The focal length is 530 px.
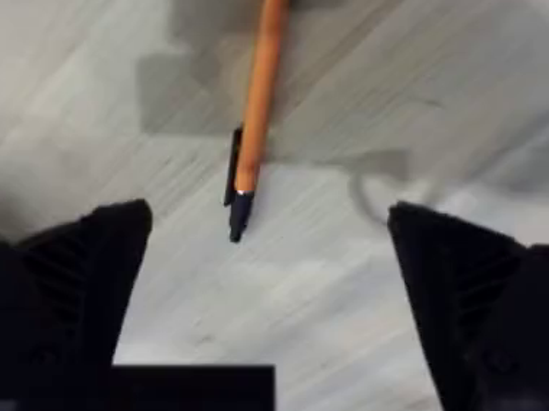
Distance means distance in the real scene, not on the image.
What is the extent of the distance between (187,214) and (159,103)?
0.213 ft

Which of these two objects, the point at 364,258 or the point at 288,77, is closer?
the point at 288,77

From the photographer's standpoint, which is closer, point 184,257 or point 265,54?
point 265,54

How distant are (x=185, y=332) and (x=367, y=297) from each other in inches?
4.61

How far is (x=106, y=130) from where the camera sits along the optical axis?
26.8 cm

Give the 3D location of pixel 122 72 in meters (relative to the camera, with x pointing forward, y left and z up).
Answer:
(0.251, 0.074, 0.064)

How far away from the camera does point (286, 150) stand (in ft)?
0.864

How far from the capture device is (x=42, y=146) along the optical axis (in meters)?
0.277

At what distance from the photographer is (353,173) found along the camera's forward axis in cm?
26.6

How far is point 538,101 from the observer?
237mm

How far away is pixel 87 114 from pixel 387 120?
5.88 inches

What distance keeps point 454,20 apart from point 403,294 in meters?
0.152

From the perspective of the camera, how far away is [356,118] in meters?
0.251

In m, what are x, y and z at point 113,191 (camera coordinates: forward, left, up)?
(0.287, 0.088, 0.008)

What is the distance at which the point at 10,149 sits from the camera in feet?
0.919

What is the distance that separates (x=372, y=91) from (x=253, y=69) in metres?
0.056

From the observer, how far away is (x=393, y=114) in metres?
0.248

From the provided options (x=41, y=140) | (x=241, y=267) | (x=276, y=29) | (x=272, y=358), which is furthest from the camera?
(x=272, y=358)

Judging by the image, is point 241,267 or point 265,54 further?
point 241,267

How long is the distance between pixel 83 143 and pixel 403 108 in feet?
0.535

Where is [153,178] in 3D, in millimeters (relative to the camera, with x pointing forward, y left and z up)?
(280, 64, 15)

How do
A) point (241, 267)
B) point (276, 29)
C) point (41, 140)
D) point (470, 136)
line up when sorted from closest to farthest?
point (276, 29)
point (470, 136)
point (41, 140)
point (241, 267)

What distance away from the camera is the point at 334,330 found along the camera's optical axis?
0.322 metres
